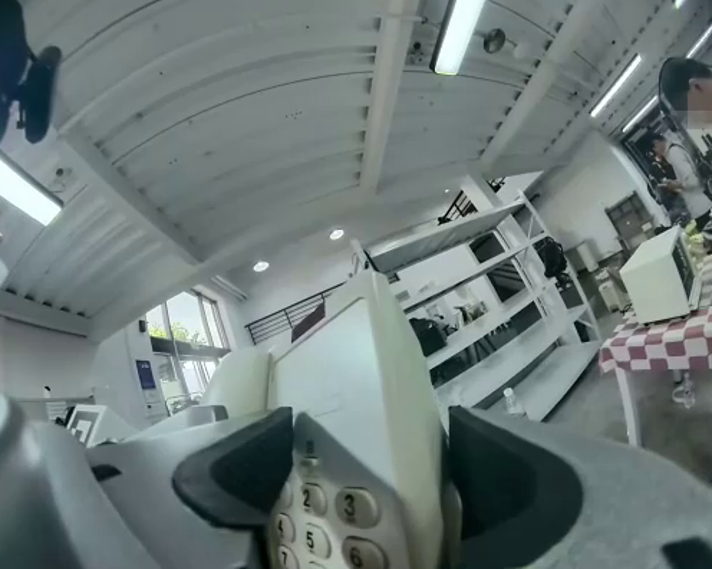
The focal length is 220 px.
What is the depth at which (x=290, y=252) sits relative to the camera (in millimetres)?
7842

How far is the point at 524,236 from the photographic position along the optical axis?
7.356 feet

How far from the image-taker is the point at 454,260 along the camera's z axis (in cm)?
506.8

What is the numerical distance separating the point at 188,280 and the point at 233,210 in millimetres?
878

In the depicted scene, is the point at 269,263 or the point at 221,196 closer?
the point at 221,196

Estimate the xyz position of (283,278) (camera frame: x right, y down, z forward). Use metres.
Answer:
(-2.687, -0.261, 7.794)

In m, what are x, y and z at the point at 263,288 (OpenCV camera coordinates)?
(-3.464, 0.101, 7.726)

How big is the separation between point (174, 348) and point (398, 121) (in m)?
5.548

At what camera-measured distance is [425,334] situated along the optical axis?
5.036ft

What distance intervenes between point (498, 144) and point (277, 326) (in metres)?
7.880

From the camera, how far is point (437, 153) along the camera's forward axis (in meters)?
2.341

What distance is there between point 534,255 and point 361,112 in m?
2.422

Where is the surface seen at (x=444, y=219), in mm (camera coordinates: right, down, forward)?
(2975, -2255, 6901)

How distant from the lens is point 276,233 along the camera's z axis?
210.7cm

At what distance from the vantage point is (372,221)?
22.213 feet

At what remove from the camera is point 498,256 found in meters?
1.599

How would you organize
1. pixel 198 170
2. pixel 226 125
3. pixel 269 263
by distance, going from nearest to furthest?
pixel 226 125
pixel 198 170
pixel 269 263

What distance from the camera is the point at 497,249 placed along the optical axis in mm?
5740

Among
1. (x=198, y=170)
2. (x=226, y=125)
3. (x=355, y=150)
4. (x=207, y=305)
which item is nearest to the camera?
(x=226, y=125)

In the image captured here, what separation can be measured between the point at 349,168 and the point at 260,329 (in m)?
7.019

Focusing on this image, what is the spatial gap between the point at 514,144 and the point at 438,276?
3.814 m

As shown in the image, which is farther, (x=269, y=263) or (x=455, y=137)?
(x=269, y=263)
